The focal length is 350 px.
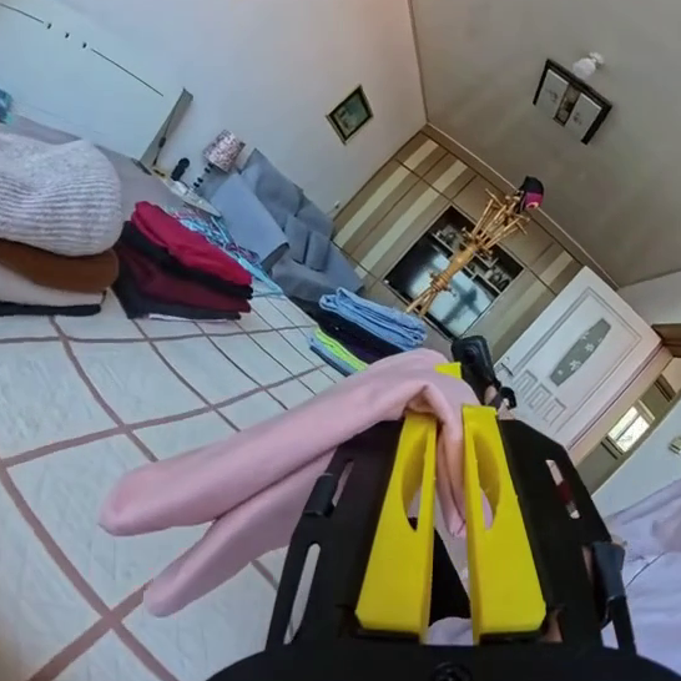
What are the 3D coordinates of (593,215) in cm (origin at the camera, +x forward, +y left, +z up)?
(312.1, -264.8, 155.1)

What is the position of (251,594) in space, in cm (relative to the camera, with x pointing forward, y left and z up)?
(34.3, 12.4, -28.6)

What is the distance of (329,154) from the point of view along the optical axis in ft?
12.172

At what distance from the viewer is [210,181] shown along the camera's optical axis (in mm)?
2681

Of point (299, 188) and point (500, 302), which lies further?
point (500, 302)

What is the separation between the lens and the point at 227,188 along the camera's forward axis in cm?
268.2

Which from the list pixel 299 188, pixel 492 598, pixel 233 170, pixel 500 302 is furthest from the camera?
pixel 500 302

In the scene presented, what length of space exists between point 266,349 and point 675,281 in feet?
11.969

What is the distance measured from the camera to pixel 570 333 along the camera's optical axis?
8.163 ft

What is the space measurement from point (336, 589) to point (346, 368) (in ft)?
4.027

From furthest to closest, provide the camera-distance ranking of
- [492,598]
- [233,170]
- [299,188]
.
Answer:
[299,188] → [233,170] → [492,598]

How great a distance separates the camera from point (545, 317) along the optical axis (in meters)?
2.598

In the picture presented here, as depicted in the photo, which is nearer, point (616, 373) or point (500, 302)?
point (616, 373)

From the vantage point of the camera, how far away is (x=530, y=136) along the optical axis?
118.09 inches

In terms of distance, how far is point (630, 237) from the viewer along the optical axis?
2797 millimetres

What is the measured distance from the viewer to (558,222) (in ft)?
12.660

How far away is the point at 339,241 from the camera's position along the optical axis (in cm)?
495.5

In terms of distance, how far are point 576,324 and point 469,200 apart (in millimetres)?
2545

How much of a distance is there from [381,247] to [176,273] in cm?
430.0

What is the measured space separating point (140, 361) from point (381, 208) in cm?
459.9

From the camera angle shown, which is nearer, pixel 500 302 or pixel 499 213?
pixel 499 213

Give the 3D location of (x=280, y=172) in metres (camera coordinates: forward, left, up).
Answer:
(3.158, 0.617, 1.553)

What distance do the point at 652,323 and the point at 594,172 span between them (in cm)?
156.3
